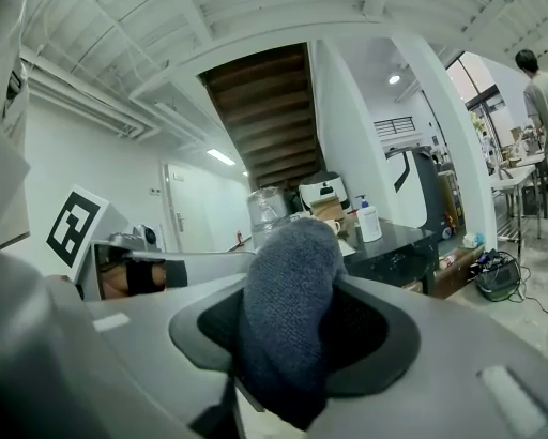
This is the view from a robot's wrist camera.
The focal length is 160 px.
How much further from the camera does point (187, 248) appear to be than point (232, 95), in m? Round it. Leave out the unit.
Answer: 1.1
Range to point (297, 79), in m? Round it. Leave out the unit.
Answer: 1.5
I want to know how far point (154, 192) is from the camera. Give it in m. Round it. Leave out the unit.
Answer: 2.2
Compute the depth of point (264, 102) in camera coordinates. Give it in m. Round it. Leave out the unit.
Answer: 1.8
